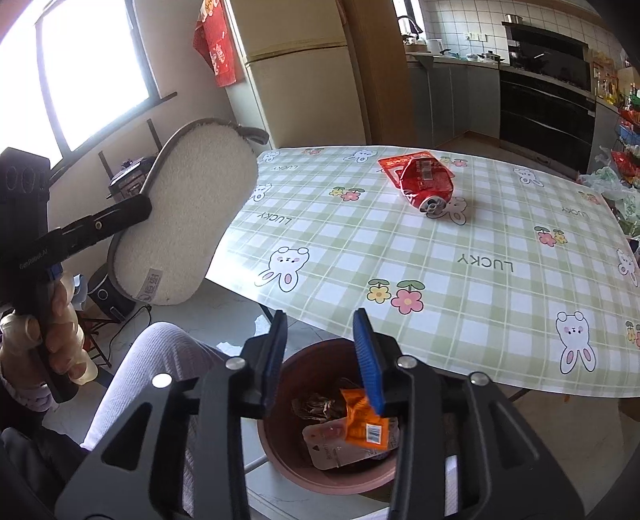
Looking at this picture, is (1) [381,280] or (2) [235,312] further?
(2) [235,312]

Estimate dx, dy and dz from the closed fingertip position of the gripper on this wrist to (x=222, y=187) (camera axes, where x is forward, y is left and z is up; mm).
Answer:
(40, 74, 88)

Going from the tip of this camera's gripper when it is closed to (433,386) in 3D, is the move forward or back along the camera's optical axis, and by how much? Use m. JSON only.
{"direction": "back", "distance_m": 0.067}

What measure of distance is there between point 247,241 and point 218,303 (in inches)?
27.85

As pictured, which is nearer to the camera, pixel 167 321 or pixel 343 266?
pixel 343 266

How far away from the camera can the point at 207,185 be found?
0.161m

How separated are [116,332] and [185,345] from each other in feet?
3.829

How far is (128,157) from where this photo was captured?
3.131 ft

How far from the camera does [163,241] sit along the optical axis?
0.501 feet

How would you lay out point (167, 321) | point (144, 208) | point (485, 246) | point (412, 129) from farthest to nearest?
point (412, 129) > point (167, 321) > point (485, 246) > point (144, 208)

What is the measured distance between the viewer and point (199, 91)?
1.033 metres

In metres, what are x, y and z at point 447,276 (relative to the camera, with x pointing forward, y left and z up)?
(0.306, -0.174, -0.027)

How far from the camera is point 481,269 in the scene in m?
0.297

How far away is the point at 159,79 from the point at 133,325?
136.6 cm

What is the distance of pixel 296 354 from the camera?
0.383 meters

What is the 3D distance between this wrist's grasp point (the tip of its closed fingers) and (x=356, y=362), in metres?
0.319

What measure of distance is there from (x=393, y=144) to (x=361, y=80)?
386 millimetres

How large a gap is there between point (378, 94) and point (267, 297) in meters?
1.082

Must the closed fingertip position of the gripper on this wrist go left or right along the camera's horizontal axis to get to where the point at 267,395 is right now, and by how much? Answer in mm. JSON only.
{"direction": "left", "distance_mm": 18}

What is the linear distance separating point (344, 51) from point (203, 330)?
1.374 m

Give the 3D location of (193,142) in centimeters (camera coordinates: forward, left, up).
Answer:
(14.0, 8.7, 7.8)

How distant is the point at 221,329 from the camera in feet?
3.103

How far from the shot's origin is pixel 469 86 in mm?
1476

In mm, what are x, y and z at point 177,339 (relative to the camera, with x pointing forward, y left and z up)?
(374, 259, -149)

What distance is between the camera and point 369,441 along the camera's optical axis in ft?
1.014

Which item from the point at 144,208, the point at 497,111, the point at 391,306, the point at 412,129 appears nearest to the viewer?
the point at 144,208

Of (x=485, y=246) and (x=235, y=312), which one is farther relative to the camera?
(x=235, y=312)
